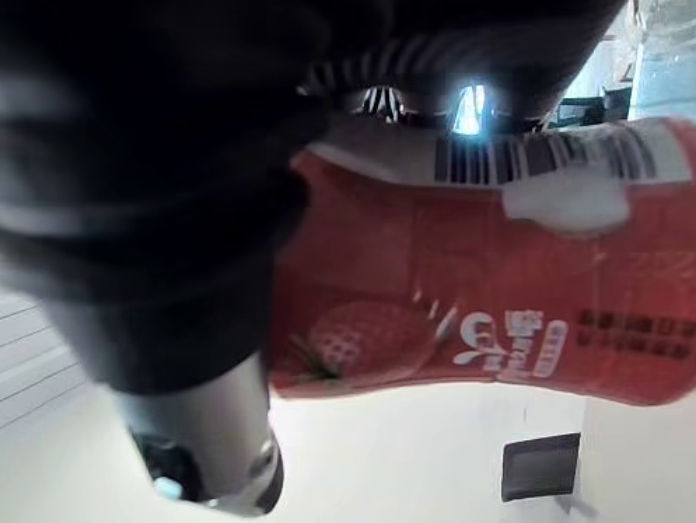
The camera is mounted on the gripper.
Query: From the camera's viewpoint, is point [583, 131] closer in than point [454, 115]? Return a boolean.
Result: true
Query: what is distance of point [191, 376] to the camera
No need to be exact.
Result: Maybe 7 centimeters.
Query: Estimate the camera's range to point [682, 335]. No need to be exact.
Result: Depth: 8 centimeters.
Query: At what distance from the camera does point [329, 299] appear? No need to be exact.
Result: I'd say 8 centimeters.
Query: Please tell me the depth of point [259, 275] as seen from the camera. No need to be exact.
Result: Looks like 7 centimeters.
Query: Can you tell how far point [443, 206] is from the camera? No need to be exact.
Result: I'd say 8 centimeters.
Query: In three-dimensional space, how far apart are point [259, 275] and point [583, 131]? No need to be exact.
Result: approx 7 centimeters
